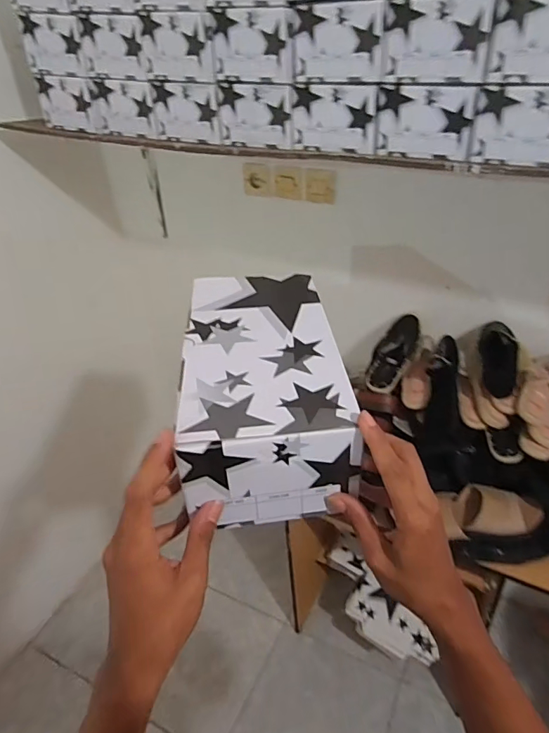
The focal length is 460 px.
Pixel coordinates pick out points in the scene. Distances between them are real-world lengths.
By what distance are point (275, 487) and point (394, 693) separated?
4.573 feet

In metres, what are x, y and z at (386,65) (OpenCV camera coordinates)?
(0.172, -0.457, 0.672)

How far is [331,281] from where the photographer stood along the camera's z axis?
1.267 metres

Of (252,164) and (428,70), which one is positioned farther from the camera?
(252,164)

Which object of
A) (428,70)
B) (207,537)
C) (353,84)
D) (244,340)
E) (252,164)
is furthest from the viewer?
(252,164)

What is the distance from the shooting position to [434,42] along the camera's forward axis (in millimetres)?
624

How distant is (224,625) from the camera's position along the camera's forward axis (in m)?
1.623

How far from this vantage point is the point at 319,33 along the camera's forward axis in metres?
0.694

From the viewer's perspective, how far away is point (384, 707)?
4.537ft

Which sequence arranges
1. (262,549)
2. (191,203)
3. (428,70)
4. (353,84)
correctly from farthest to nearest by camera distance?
(262,549) > (191,203) > (353,84) > (428,70)

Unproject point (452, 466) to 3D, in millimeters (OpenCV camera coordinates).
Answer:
(424, 232, 1064)

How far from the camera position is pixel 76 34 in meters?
0.911

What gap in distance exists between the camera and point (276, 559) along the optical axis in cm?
173.7

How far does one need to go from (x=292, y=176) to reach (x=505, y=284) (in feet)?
1.882

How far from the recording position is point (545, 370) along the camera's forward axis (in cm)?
97.7

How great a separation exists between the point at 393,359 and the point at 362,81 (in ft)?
1.990

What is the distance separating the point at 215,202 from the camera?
1.321 m

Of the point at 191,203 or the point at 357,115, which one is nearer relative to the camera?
the point at 357,115

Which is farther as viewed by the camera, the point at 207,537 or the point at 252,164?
the point at 252,164

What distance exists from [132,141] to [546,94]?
30.96 inches

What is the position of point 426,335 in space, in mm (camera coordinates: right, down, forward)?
(408, -86, 1194)

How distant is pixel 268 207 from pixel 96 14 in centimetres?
53.0

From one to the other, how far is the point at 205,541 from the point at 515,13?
725 millimetres
